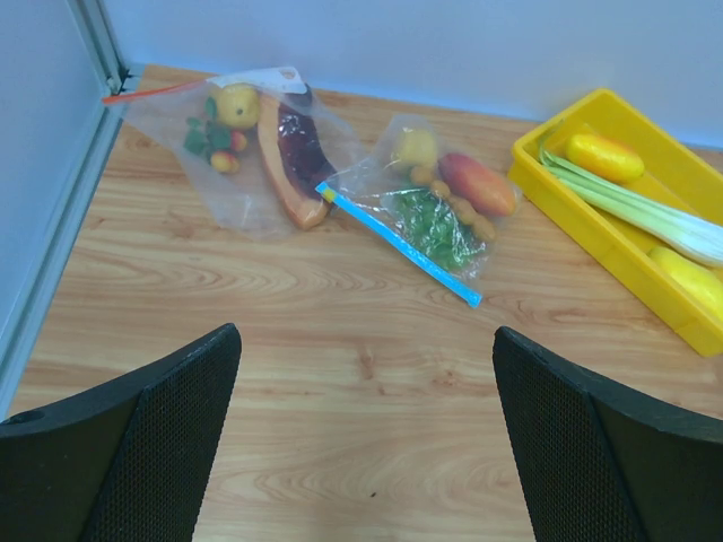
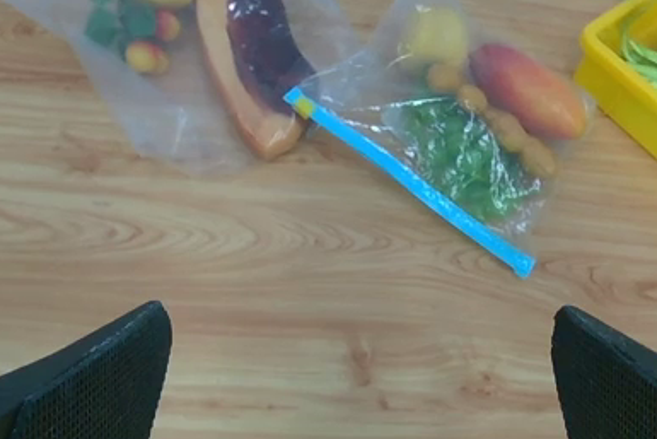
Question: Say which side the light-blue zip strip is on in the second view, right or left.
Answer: Right

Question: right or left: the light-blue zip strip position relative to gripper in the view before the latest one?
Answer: Right

